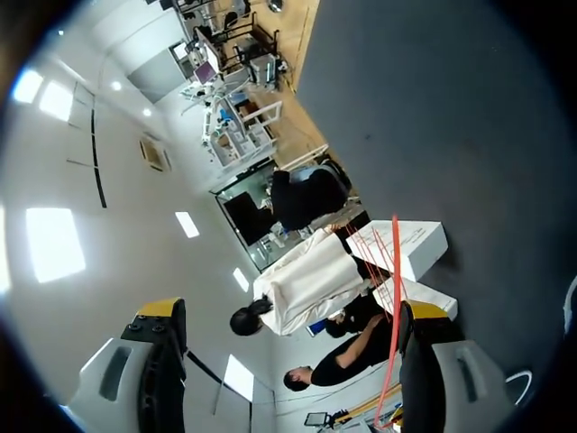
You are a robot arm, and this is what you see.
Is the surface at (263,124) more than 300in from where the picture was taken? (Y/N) N
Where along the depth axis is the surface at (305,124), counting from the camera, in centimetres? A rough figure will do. 238cm
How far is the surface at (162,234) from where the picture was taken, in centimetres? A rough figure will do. 240cm
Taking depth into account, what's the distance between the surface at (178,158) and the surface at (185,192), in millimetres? 1014mm
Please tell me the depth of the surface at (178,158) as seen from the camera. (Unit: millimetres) 4076mm
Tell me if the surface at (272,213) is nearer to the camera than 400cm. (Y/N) Y
